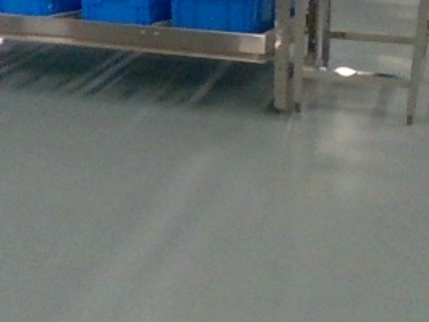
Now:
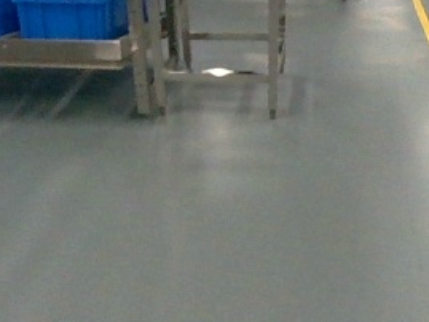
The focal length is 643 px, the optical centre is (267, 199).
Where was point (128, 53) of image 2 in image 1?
[271, 48]
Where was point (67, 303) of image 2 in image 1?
[198, 288]
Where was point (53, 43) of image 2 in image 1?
[201, 34]
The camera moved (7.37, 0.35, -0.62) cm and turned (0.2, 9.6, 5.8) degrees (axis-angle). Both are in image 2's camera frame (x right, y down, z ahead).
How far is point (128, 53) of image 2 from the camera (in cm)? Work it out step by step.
Same point in image 1: (271, 48)
Lens distortion: small
Without the rotation = (271, 48) rotated by (-0.2, -9.6, -5.8) degrees = (147, 54)
Shift in x = 147 − 128 = 19 px
Pixels from centre = 147 − 267 = -120 px
Depth = (focal length × move right − pixels from centre × move ahead) ÷ shift = (643 × 7.37 − (-120) × (-0.62)) ÷ 19 = (4738.91 − 74.4) ÷ 19 = 4664.51 ÷ 19 = 245.5 cm
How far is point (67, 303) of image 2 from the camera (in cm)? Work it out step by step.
Same point in image 1: (198, 288)
Lens distortion: small
Without the rotation = (198, 288) rotated by (-0.2, -9.6, -5.8) degrees = (96, 305)
Shift in x = 96 − 67 = 29 px
Pixels from centre = 96 − 267 = -171 px
Depth = (focal length × move right − pixels from centre × move ahead) ÷ shift = (643 × 7.37 − (-171) × (-0.62)) ÷ 29 = (4738.91 − 106.02) ÷ 29 = 4632.89 ÷ 29 = 159.8 cm
